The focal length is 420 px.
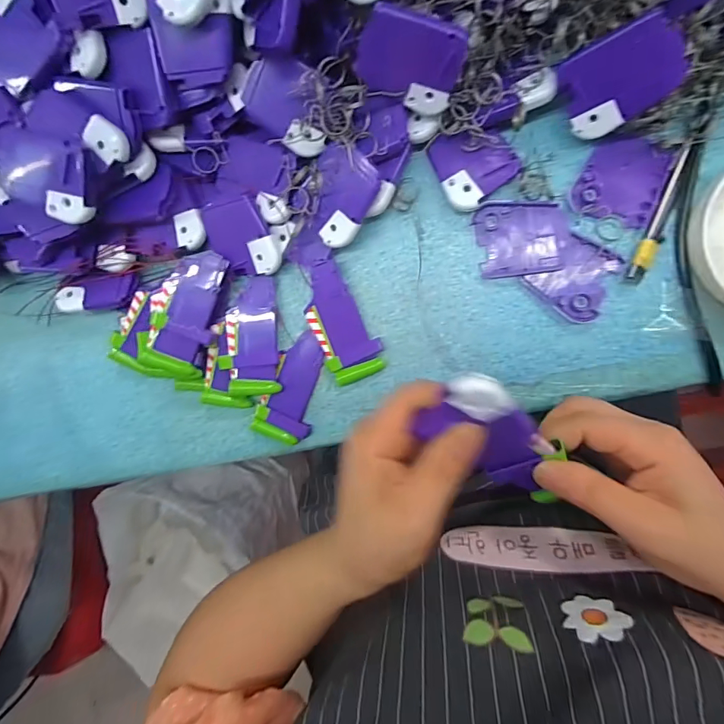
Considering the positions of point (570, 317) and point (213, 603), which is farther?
point (213, 603)

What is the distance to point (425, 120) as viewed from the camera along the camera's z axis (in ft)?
0.896

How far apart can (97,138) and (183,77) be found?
0.068 metres

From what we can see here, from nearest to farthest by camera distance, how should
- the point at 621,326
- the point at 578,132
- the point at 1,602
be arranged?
the point at 578,132 < the point at 621,326 < the point at 1,602

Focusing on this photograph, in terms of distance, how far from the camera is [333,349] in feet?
1.043

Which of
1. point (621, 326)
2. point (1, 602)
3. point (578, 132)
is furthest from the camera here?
point (1, 602)

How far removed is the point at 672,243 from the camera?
27.3cm

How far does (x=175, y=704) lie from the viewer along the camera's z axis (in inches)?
12.12

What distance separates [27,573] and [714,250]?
864 mm

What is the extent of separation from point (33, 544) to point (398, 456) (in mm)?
665

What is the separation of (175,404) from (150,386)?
2.7 cm

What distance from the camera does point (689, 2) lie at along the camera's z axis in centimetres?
21.6

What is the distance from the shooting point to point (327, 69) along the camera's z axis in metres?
0.248

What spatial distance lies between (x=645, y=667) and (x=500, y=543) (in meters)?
0.106

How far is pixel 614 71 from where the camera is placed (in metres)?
0.230

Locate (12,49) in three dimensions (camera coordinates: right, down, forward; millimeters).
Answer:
(-218, -195, 240)

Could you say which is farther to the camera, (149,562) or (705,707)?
(149,562)

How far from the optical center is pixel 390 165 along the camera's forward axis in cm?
27.9

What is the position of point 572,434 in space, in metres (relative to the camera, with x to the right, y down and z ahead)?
(0.120, 0.039, 0.249)

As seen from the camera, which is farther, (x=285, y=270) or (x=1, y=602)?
(x=1, y=602)

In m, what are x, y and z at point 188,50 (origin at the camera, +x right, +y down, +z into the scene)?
(-0.108, -0.194, 0.240)

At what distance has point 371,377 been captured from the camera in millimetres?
329

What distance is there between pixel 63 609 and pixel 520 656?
30.92 inches
